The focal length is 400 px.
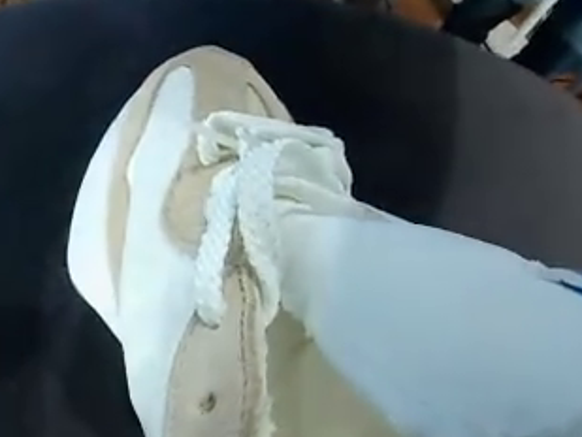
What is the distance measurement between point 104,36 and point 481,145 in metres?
0.320

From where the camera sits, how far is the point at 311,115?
0.288 m

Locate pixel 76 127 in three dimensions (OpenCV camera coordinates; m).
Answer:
(-0.145, -0.073, 0.251)

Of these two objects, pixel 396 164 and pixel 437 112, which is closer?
pixel 396 164

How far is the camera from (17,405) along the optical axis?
185 mm

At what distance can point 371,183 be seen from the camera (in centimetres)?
28.1

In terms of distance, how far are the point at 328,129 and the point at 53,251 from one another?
0.207 m

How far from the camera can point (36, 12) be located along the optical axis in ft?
0.921

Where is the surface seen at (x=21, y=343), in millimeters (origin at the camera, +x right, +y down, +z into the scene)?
(-167, 74, 199)

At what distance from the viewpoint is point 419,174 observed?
11.53 inches

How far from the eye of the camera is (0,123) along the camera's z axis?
242mm

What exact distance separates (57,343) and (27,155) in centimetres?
13.9

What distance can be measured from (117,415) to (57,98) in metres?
0.233

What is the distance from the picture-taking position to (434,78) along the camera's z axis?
0.330 m

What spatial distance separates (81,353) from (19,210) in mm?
110

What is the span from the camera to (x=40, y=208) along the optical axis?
229 millimetres

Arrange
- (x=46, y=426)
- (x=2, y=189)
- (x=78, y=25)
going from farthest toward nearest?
(x=78, y=25), (x=2, y=189), (x=46, y=426)

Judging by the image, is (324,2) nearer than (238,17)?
No

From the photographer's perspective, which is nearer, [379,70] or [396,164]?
[396,164]

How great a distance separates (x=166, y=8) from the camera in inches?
11.82

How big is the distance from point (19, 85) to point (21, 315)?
18.7 centimetres

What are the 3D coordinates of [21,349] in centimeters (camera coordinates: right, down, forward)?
(-16.7, 7.7, 19.8)

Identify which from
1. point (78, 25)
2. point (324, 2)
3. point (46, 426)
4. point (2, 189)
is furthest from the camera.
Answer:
point (324, 2)
